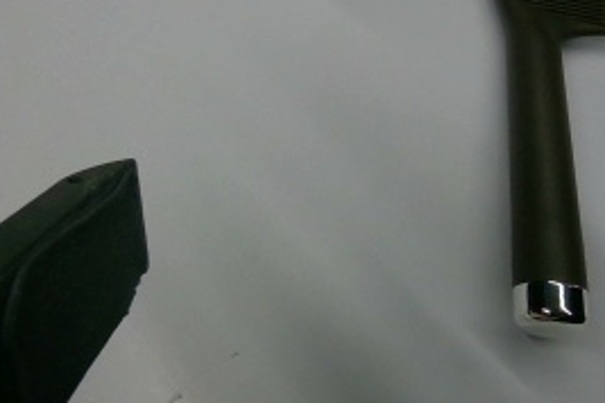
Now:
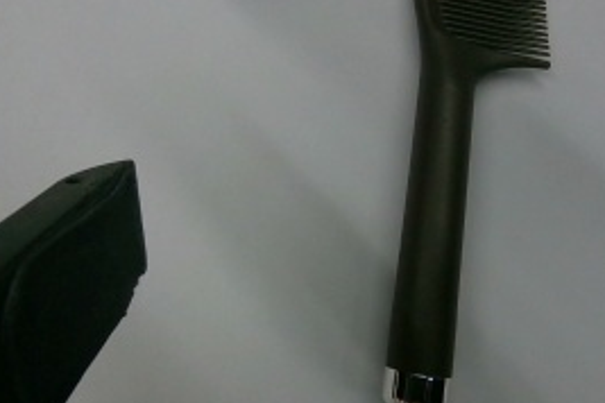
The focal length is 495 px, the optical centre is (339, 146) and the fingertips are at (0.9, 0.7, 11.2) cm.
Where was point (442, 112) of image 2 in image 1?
[536, 61]
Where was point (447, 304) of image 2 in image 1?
[570, 217]
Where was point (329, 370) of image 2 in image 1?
[443, 310]
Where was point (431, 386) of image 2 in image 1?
[568, 293]
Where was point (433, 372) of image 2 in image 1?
[568, 281]
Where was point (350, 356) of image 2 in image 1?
[463, 296]
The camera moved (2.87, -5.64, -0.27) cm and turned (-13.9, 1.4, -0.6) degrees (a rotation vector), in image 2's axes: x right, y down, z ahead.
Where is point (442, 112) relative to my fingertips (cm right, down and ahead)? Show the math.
Same point in image 1: (536, 61)
Lens distortion: small
Without the rotation = (536, 61) rotated by (13.9, -1.4, 0.6) degrees = (538, -67)
Parallax in y = -67 - 112 = -179 px
Pixels from centre = -67 - 146 = -213 px
Depth = (focal length * move down - pixels from centre * move ahead) / parallax = (495 * (-5.64) - (-213) * (-0.27)) / (-179) = (-2791.8 - 57.51) / (-179) = -2849.31 / (-179) = 15.9 cm
Right of the camera = (x - centre x) * depth / focal length = (442 - 339) * 15.9 / 495 = 3.3 cm
Down from the camera = (y - centre y) * depth / focal length = (112 - 146) * 15.9 / 495 = -1.1 cm
Offset = (right, down, depth) - fingertips = (3.3, -1.1, 15.9) - (0.9, 0.7, 11.2) = (2.4, -1.8, 4.7) cm
Between the fingers? no
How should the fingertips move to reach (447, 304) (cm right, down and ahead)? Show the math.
Same point in image 1: (570, 217)
Lens distortion: small
Without the rotation = (570, 217) rotated by (13.9, -1.4, 0.6) degrees = (554, 98)
Parallax in y = 98 - 304 = -206 px
Pixels from centre = 98 - 146 = -48 px
Depth = (focal length * move down - pixels from centre * move ahead) / parallax = (495 * (-5.64) - (-48) * (-0.27)) / (-206) = (-2791.8 - 12.96) / (-206) = -2804.76 / (-206) = 13.6 cm
Right of the camera = (x - centre x) * depth / focal length = (447 - 339) * 13.6 / 495 = 3.0 cm
Down from the camera = (y - centre y) * depth / focal length = (304 - 146) * 13.6 / 495 = 4.3 cm
Offset = (right, down, depth) - fingertips = (3.0, 4.3, 13.6) - (0.9, 0.7, 11.2) = (2.1, 3.6, 2.4) cm
Between the fingers? no
